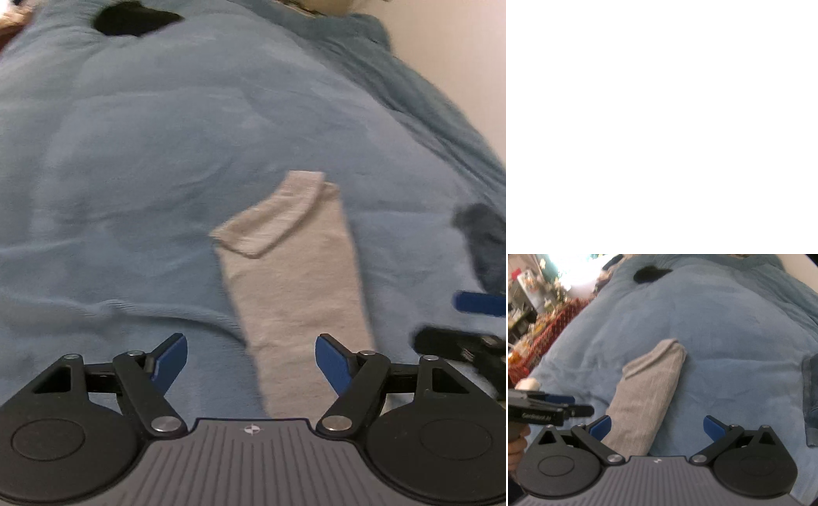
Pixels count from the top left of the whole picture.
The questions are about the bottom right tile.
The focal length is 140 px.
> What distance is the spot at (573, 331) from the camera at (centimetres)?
about 59.0 cm
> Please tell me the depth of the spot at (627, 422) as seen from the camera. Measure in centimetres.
about 23.6 cm
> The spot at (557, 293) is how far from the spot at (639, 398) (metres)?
about 3.285 m
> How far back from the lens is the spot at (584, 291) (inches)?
about 80.0 in
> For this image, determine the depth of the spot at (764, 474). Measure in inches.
about 1.6 in
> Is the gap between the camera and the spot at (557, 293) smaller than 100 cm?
nope
